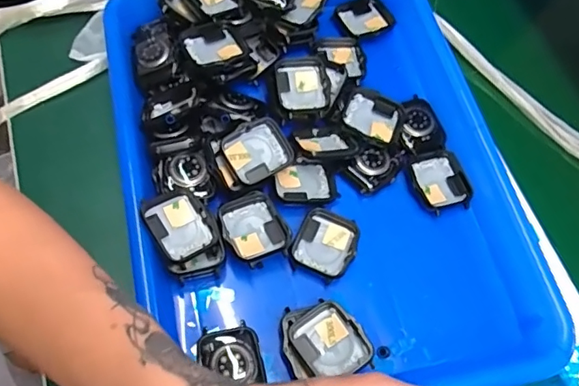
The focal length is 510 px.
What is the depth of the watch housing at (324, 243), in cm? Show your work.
Endpoints: (298, 230), (354, 257)
Physical size ≈ 4.1 cm
Size in the image = √((354 − 298)² + (257 − 230)²) = 62 px
Distance from the camera = focal length × physical size ÷ size in the image = 510 × 4.1 ÷ 62 = 33.7 cm
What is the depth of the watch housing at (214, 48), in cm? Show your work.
Endpoints: (182, 48), (247, 48)
Physical size ≈ 4.6 cm
Size in the image = 247 − 182 = 65 px
Distance from the camera = focal length × physical size ÷ size in the image = 510 × 4.6 ÷ 65 = 36.1 cm
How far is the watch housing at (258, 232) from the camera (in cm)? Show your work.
Endpoints: (239, 197), (265, 258)
Physical size ≈ 4.2 cm
Size in the image = √((265 − 239)² + (258 − 197)²) = 66 px
Distance from the camera = focal length × physical size ÷ size in the image = 510 × 4.2 ÷ 66 = 32.5 cm
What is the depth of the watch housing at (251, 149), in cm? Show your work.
Endpoints: (222, 175), (287, 139)
Physical size ≈ 4.9 cm
Size in the image = √((287 − 222)² + (175 − 139)²) = 74 px
Distance from the camera = focal length × physical size ÷ size in the image = 510 × 4.9 ÷ 74 = 33.8 cm
